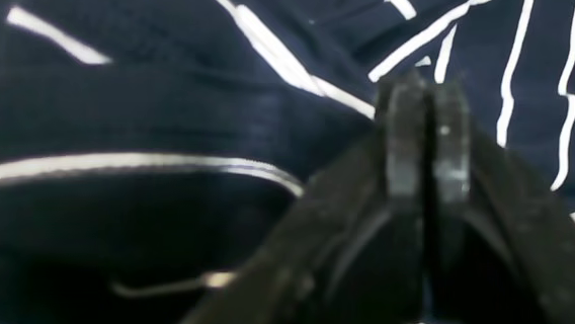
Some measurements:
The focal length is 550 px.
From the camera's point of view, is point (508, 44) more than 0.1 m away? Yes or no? Yes
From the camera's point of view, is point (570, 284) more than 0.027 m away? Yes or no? Yes
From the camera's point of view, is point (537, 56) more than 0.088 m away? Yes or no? Yes
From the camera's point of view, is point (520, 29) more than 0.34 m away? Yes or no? No
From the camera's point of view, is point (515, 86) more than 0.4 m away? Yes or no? No
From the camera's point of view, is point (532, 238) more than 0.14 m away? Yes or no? No
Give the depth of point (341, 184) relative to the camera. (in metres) 0.089 m
